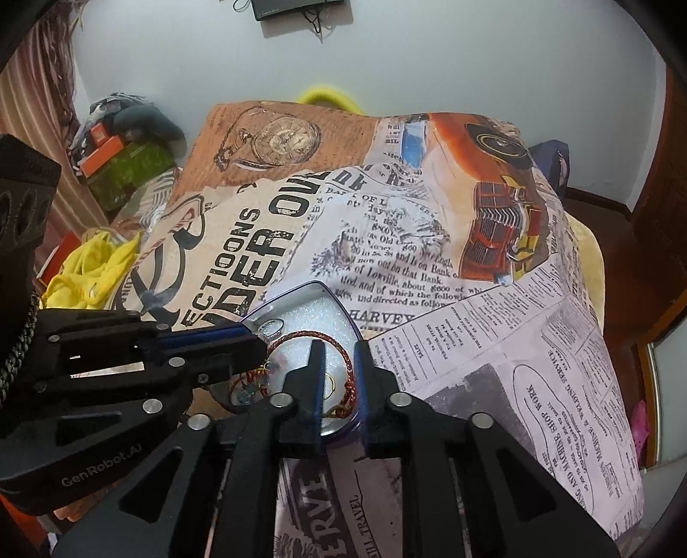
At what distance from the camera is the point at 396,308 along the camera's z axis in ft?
0.620

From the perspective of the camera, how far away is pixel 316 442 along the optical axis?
0.066 metres

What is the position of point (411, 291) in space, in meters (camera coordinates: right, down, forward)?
(0.060, 0.006, 0.204)

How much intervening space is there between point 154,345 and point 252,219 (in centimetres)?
18.4

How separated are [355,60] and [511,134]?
86.8 centimetres

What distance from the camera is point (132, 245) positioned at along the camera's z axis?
48.5 centimetres

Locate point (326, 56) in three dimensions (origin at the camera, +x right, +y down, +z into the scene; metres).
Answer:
(-0.037, -1.033, 0.869)

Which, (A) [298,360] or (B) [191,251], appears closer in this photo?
(A) [298,360]

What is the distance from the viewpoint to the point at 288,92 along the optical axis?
1.043 meters

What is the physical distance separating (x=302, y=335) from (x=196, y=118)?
5.346 feet

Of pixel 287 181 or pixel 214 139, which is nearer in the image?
pixel 287 181

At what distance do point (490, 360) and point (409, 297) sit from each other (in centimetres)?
7.9

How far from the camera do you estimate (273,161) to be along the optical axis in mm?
427

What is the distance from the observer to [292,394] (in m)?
0.084

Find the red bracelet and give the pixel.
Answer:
(343, 351)

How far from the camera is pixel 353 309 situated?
19.6 centimetres

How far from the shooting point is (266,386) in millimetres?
143

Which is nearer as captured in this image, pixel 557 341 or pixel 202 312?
pixel 557 341
